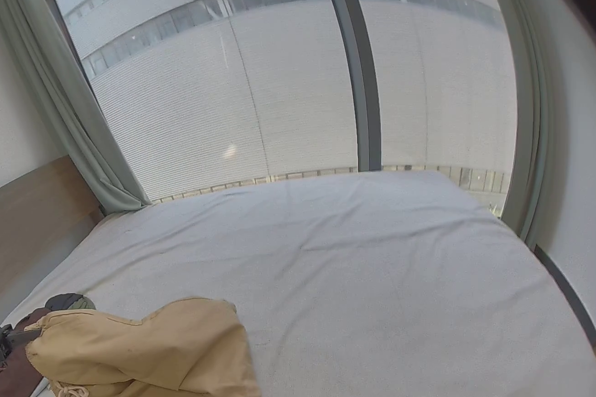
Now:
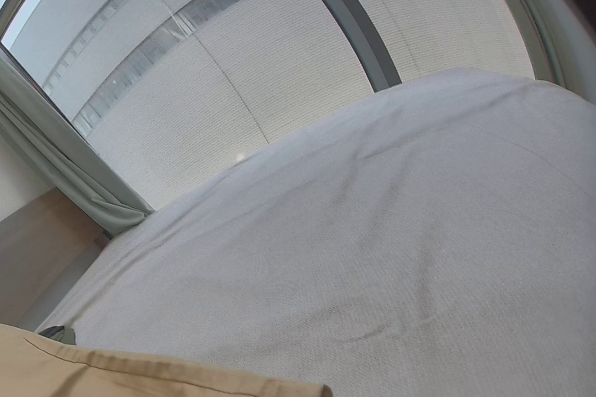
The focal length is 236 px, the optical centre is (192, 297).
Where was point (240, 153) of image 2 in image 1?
[235, 178]
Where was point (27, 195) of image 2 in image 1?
[41, 157]
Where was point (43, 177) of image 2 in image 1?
[58, 144]
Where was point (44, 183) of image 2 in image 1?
[57, 149]
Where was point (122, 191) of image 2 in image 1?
[128, 178]
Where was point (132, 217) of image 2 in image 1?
[130, 203]
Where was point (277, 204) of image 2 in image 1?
[248, 262]
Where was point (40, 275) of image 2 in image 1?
[41, 237]
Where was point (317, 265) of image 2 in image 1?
[254, 311]
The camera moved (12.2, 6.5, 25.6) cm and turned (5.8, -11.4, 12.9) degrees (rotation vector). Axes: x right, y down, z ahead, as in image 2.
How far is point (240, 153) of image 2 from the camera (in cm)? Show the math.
Match in image 1: (235, 178)
Lens distortion: too large to triangulate
Depth by eye ≈ 101.1 cm
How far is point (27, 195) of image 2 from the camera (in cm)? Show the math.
Match in image 1: (41, 157)
Lens distortion: too large to triangulate
Depth by eye ≈ 108.7 cm
